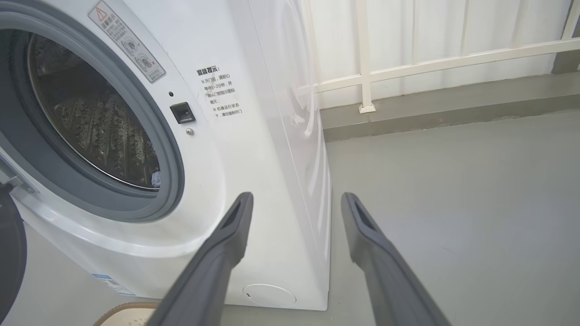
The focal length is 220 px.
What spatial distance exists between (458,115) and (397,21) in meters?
0.424

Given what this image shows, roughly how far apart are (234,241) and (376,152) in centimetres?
84.7

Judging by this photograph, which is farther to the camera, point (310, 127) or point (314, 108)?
point (314, 108)

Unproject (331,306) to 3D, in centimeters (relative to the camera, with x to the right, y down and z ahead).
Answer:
(8.6, 29.6, 45.5)

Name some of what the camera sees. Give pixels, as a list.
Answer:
- washing machine door (9, 253)

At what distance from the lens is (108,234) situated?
1.404 feet

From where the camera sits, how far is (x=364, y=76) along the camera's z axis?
2.905ft

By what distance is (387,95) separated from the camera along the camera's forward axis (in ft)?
3.313

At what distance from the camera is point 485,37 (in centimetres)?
78.1

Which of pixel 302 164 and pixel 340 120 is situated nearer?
pixel 302 164

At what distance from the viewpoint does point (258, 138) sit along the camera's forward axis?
22.4cm

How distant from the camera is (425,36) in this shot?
0.807 meters

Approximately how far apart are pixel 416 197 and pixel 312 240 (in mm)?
420

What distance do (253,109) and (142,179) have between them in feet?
1.233

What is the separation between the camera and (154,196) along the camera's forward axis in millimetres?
420

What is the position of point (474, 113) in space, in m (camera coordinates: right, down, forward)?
(0.702, -0.187, 0.825)

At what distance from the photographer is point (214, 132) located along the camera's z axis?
0.750ft
